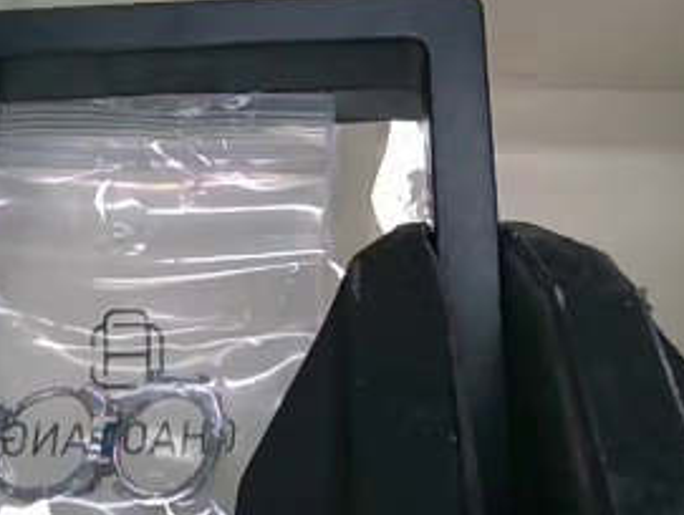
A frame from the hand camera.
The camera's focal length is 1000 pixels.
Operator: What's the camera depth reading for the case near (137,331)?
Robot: 10.8 cm
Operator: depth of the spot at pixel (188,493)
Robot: 10.1 cm
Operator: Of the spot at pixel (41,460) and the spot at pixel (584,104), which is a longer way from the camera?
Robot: the spot at pixel (584,104)
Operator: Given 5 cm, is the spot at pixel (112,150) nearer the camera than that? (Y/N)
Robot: N
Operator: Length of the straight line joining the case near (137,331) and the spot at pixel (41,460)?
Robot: 1.6 cm
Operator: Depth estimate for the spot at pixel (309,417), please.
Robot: 7.3 cm
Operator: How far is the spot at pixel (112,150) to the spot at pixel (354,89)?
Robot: 3.0 cm
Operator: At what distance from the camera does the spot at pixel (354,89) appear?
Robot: 11.7 cm
